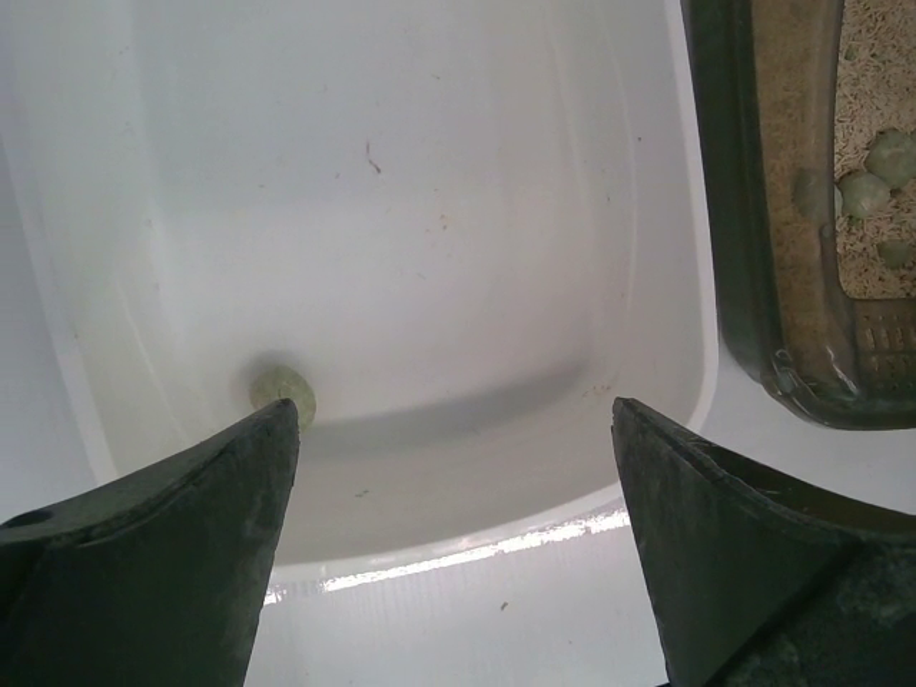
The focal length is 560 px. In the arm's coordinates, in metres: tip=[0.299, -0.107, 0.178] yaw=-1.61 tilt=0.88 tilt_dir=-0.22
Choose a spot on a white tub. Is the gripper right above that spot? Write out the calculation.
White tub: at (427, 203)
Where the gripper would land: (394, 373)
Error right in the picture ≈ 0.017 m
Error up in the picture ≈ 0.093 m
Picture right, in the arm's axes = (cos(yaw), sin(yaw)) = (cos(-1.61), sin(-1.61)) = (-0.039, -0.999)
Picture up, in the arm's axes = (-sin(yaw), cos(yaw)) = (0.999, -0.039)
Move = error right × picture right + error up × picture up = 0.017 × (-0.039, -0.999) + 0.093 × (0.999, -0.039) = (0.092, -0.021) m
New position = tip + move = (0.299, -0.107) + (0.092, -0.021) = (0.391, -0.128) m
Length of the move = √(0.092² + (-0.021)²) = 0.094 m
Lined up (within 0.02 m)? 0.094 ≥ 0.02, so no
